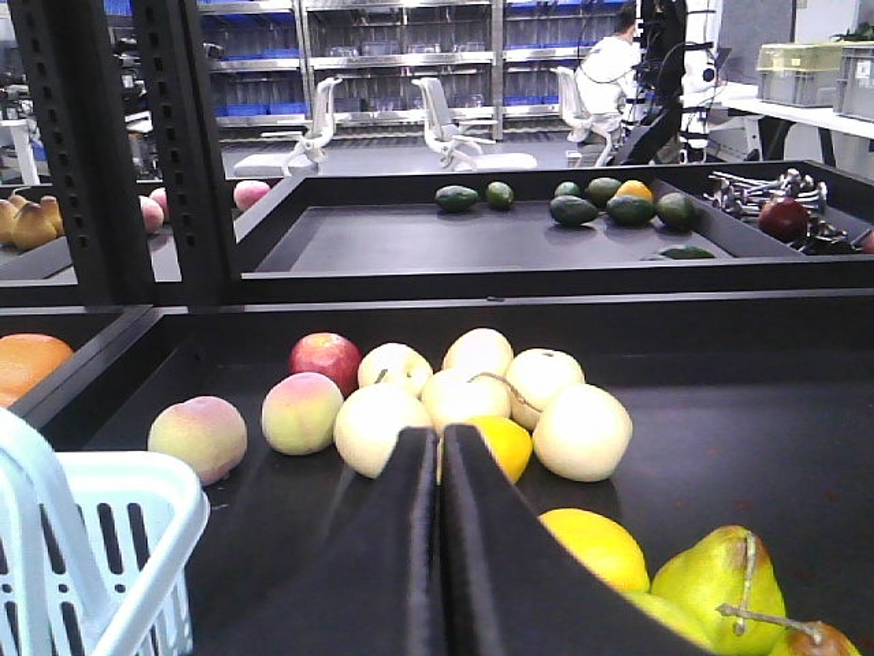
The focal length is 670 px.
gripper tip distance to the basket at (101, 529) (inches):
13
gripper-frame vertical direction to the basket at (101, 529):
down
